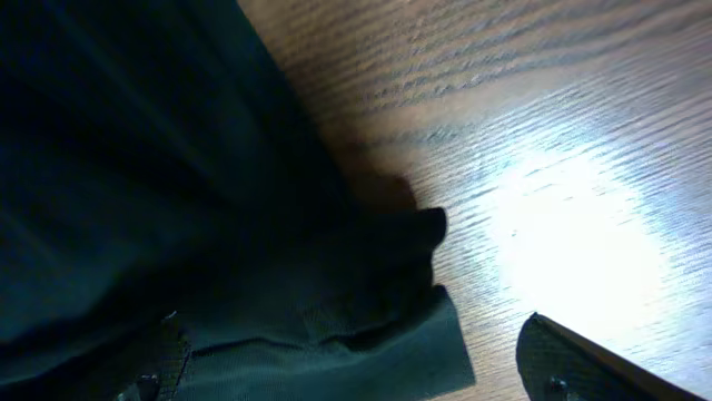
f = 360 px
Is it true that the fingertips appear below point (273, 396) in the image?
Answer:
No.
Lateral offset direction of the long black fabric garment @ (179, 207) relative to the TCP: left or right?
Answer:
Relative to the gripper, the long black fabric garment @ (179, 207) is on the left.
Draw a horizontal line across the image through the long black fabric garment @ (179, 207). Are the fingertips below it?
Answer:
Yes.
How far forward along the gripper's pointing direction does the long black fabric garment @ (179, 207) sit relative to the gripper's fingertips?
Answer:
Along the gripper's pointing direction, the long black fabric garment @ (179, 207) lies ahead of the fingertips by 3.7 centimeters.
